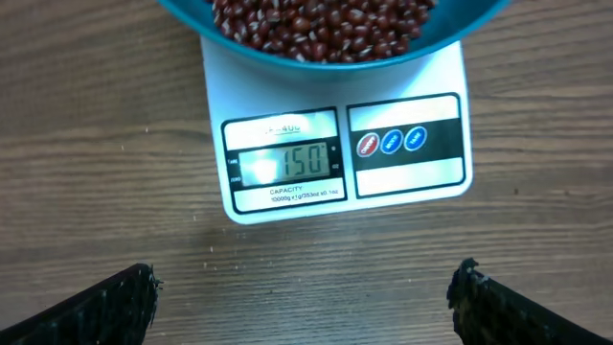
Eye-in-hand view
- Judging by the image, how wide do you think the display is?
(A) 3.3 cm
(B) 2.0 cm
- (B)
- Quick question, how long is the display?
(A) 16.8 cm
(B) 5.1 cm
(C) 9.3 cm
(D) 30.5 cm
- (B)
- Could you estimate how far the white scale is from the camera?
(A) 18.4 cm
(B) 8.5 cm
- (A)
